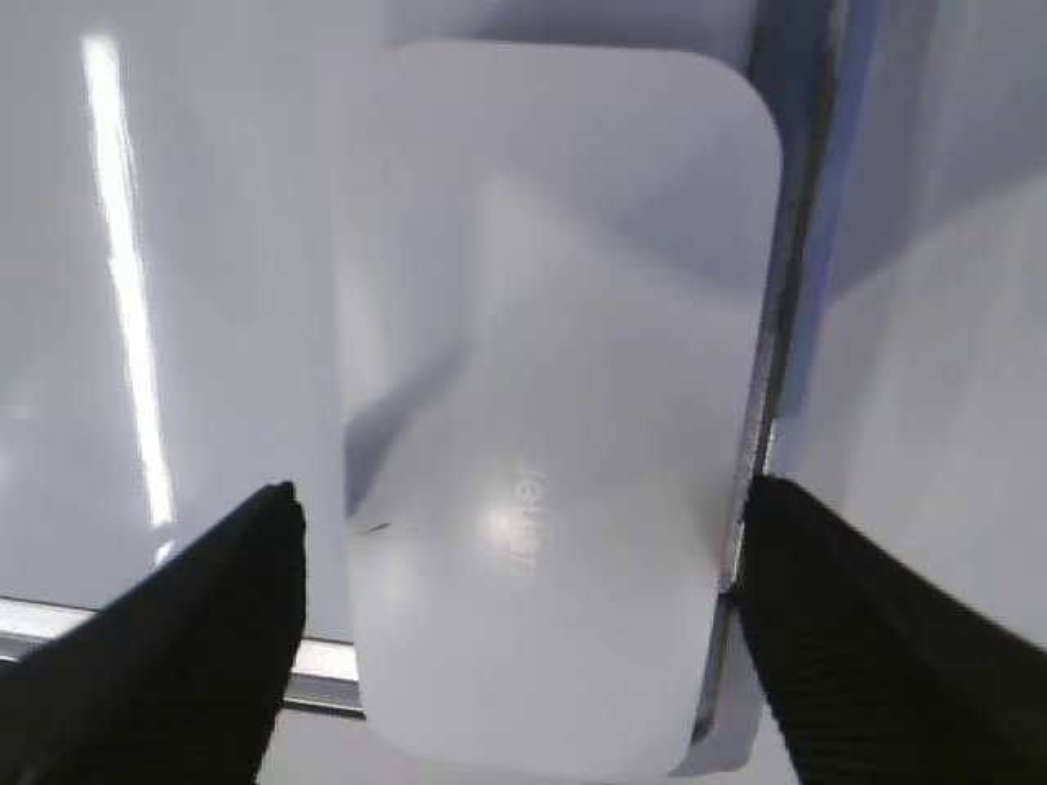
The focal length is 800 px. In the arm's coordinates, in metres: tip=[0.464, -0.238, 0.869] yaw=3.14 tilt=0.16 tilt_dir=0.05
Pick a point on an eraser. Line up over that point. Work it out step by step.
Eraser: at (557, 409)
Spot straight below the gripper: (523, 512)
Error right in the image ≈ 0.005 m
Error up in the image ≈ 0.018 m
Image right, in the arm's axes = (cos(yaw), sin(yaw)) = (cos(3.14), sin(3.14)) = (-1.000, 0.002)
Image up, in the arm's axes = (-sin(yaw), cos(yaw)) = (-0.002, -1.000)
Move = error right × image right + error up × image up = 0.005 × (-1.000, 0.002) + 0.018 × (-0.002, -1.000) = (-0.005, -0.018) m
New position = tip + move = (0.464, -0.238) + (-0.005, -0.018) = (0.459, -0.256) m
Length of the move = √((-0.005)² + (-0.018)²) = 0.019 m
Lined up before moving (within 0.02 m)? 0.019 < 0.02, so yes
